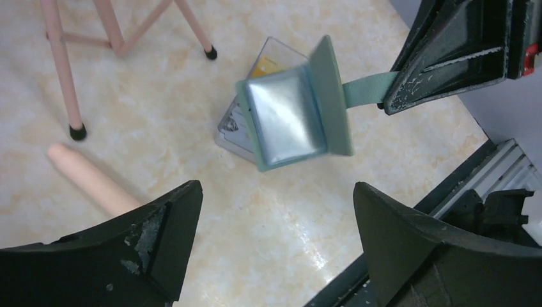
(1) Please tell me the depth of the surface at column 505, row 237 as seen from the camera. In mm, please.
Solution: 413
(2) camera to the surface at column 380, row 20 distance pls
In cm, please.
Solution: 65.3
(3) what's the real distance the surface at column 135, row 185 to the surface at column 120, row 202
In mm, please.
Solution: 45
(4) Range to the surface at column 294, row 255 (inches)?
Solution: 17.2
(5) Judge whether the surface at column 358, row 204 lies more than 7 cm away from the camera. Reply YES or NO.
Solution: YES
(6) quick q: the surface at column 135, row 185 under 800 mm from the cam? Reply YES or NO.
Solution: YES
